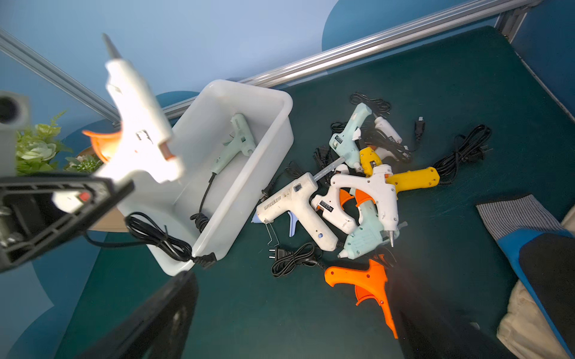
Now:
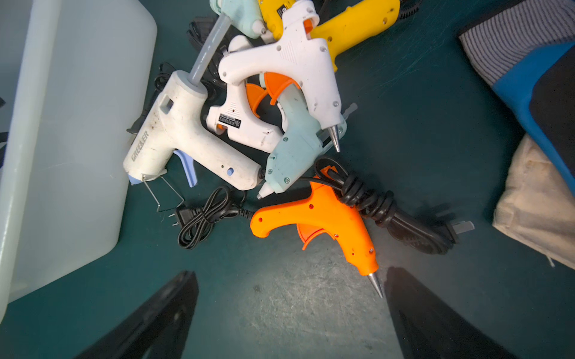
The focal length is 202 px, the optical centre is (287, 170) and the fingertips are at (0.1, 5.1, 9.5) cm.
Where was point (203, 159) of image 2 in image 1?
[306, 223]
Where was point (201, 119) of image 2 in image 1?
[309, 199]
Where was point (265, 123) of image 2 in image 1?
[347, 214]
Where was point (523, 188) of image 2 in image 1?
[517, 315]
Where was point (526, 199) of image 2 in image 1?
[521, 324]
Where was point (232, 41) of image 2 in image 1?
[339, 165]
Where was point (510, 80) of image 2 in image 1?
[506, 241]
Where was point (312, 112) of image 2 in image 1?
[381, 219]
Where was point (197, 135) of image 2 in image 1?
[307, 208]
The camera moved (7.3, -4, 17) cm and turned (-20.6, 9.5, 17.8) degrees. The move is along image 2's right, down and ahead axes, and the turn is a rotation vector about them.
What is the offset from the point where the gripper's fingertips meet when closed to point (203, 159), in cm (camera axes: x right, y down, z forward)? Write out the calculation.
Match in image 1: (306, 223)
Lens distortion: small
Corrected for the turn = (306, 223) rotated by (20.6, -9.5, -17.8) degrees = (276, 147)
Disparity in x = 276 - 203 = 73 px
Pixels from centre = 276 - 287 = -11 px
Depth = (focal length * move right - pixels from centre * move ahead) / disparity = (202 * 7.3 - (-11) * 17) / 73 = (1474.6 - (-187)) / 73 = 1661.6 / 73 = 22.8 cm
Right of the camera = (x - centre x) * depth / focal length = (203 - 287) * 22.8 / 202 = -9.5 cm
Down from the camera = (y - centre y) * depth / focal length = (159 - 170) * 22.8 / 202 = -1.2 cm
Offset = (right, down, depth) - fingertips = (-9.5, -1.2, 22.8) - (0.1, 5.1, 9.5) = (-9.6, -6.3, 13.3) cm
If I closed now, would that point be between the fingertips? no
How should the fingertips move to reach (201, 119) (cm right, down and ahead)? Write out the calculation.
Match in image 1: (309, 199)
Lens distortion: small
Corrected for the turn = (309, 199) rotated by (20.6, -9.5, -17.8) degrees = (272, 124)
Disparity in x = 272 - 201 = 71 px
Pixels from centre = 272 - 287 = -15 px
Depth = (focal length * move right - pixels from centre * move ahead) / disparity = (202 * 7.3 - (-15) * 17) / 71 = (1474.6 - (-255)) / 71 = 1729.6 / 71 = 24.4 cm
Right of the camera ≈ -10.5 cm
Down from the camera ≈ -5.6 cm
Offset = (right, down, depth) - fingertips = (-10.5, -5.6, 24.4) - (0.1, 5.1, 9.5) = (-10.6, -10.7, 14.9) cm
If I closed now, would that point be between the fingertips? no
